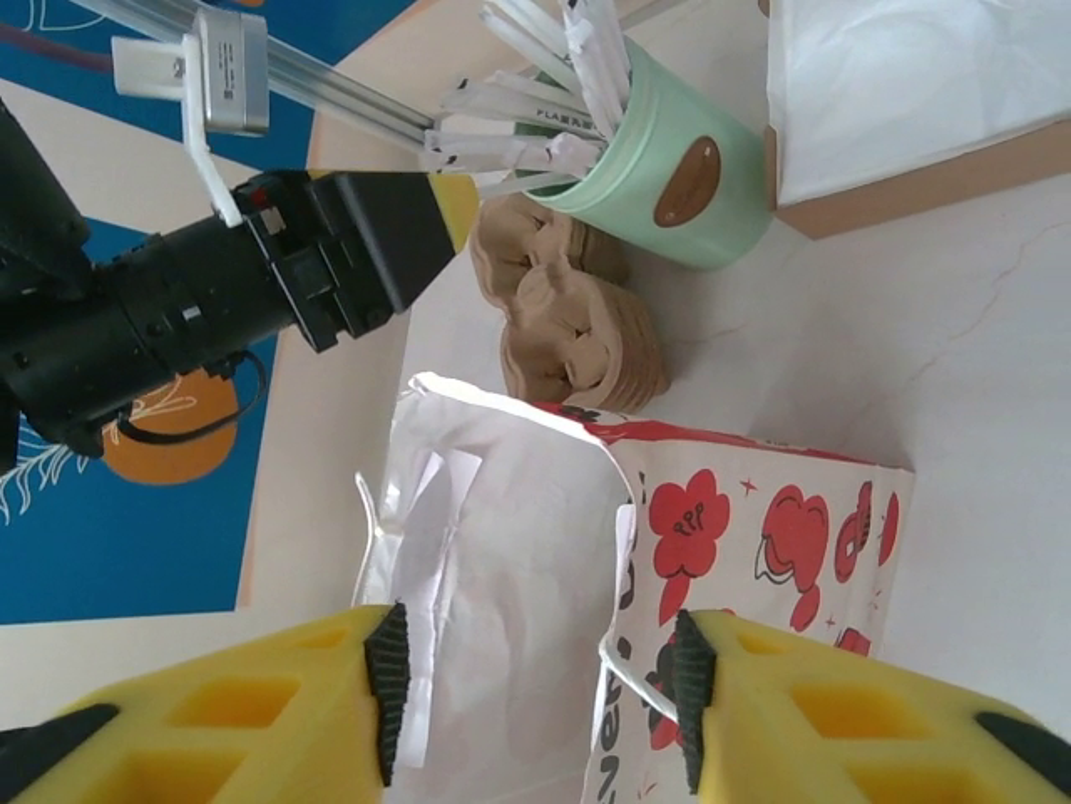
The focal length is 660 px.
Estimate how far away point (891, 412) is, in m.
0.375
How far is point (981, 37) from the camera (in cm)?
32.7
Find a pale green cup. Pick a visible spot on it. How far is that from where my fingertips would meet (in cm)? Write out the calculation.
Where the fingertips would meet: at (541, 637), depth ≈ 9.4 cm
Pale green cup: at (696, 213), depth ≈ 41.6 cm
Forward = object depth − fingertip depth = 41.6 − 9.4 = 32.2 cm
Right of the fingertips ≈ 10.3 cm
Down from the fingertips ≈ -15.3 cm
Straight-line distance = √(forward² + right² + down²) = √(32.2² + 10.3² + (-15.3)²) = 37.1 cm
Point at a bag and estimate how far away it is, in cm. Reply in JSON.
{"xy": [541, 615], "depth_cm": 35.3}
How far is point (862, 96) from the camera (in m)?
0.369
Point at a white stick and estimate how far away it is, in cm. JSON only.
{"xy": [522, 42], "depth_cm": 39.5}
